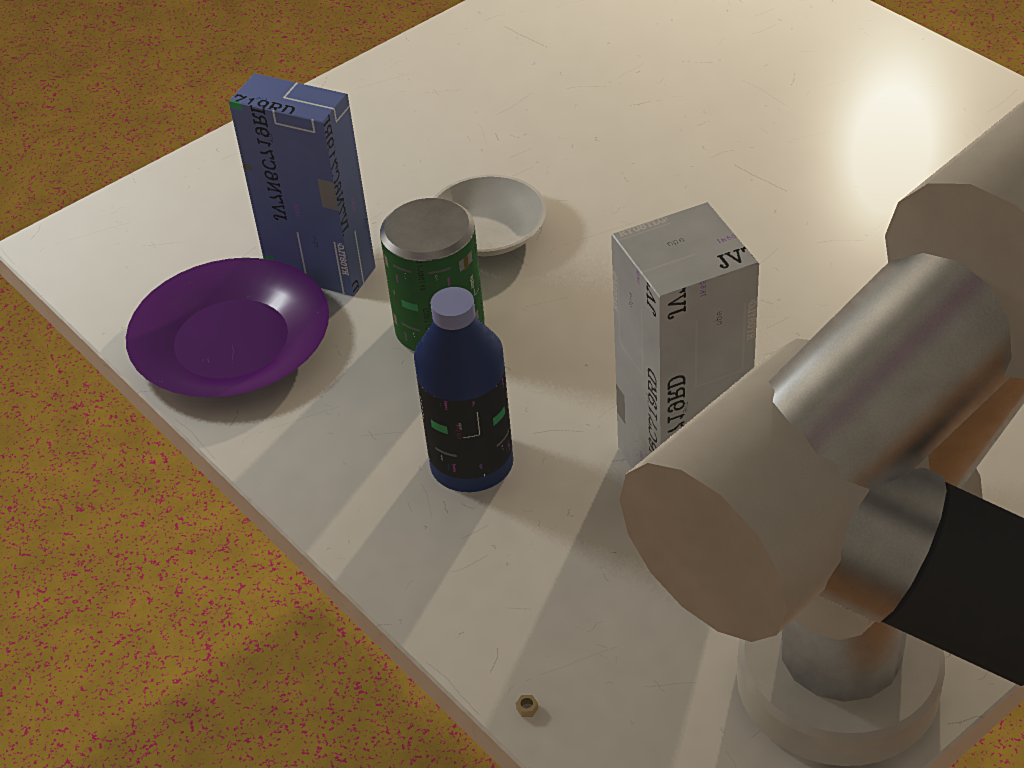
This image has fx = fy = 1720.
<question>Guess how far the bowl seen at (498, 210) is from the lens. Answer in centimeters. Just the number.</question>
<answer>150.5</answer>
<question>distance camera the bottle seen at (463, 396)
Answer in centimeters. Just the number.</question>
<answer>120.8</answer>
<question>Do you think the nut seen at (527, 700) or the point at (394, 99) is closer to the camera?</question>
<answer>nut seen at (527, 700)</answer>
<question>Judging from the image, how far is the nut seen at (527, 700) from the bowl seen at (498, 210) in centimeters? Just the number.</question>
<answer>51.5</answer>
